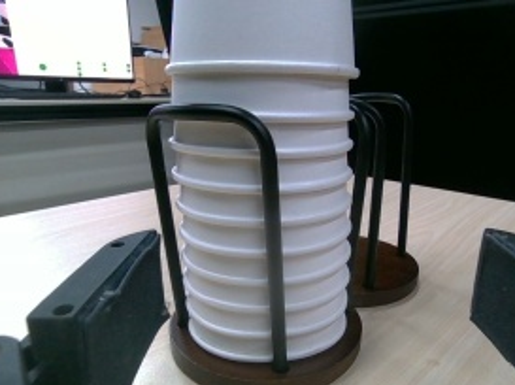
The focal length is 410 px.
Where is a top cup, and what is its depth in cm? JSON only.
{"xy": [225, 31], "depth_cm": 15.2}
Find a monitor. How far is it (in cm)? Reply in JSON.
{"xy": [51, 42], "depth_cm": 144.5}
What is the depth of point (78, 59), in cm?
152.4
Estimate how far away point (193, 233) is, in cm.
18.3
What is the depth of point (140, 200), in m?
0.518
